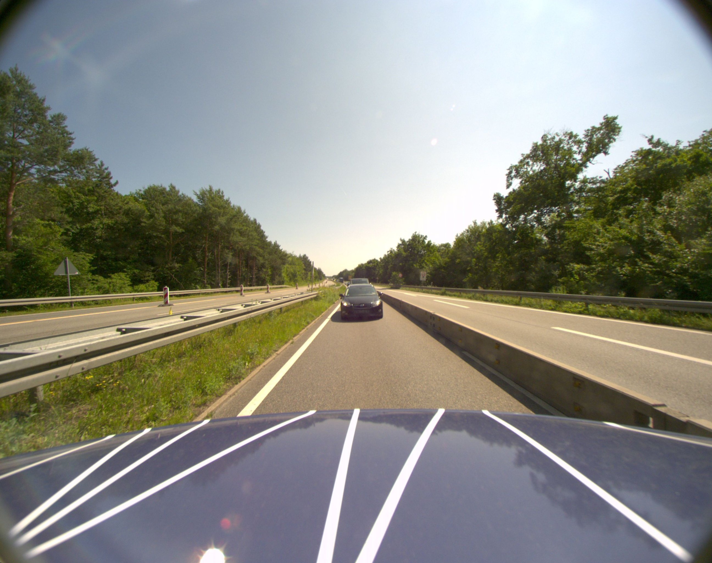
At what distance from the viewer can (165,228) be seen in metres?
28.5

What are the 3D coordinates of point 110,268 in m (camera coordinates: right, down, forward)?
(-28.07, -1.81, 28.46)

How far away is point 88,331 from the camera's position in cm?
788

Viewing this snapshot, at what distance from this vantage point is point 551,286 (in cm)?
1998

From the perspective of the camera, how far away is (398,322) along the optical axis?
399 inches

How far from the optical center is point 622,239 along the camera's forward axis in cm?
1172

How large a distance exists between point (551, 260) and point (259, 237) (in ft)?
159

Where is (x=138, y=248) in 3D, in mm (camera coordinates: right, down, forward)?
(-26586, -4367, 30403)

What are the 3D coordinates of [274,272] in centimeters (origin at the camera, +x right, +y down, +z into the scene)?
(-2228, -310, 6743)

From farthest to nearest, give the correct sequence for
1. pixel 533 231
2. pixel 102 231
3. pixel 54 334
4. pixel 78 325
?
pixel 533 231 → pixel 102 231 → pixel 78 325 → pixel 54 334

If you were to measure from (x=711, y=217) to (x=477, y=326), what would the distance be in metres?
10.1

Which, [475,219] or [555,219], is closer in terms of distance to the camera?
[555,219]

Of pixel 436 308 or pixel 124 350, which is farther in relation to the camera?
pixel 436 308

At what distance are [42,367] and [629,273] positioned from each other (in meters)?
17.0

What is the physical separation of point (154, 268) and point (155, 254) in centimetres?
441

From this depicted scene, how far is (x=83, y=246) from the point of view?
80.6 feet

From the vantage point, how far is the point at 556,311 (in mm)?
11503

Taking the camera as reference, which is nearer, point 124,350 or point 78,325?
point 124,350

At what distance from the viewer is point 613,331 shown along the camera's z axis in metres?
7.54

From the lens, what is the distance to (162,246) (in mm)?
32564

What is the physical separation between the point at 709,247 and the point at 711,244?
1.65 metres

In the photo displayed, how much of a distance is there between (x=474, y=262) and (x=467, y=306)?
32.6m

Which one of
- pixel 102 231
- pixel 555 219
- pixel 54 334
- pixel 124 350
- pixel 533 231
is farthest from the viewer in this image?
pixel 555 219
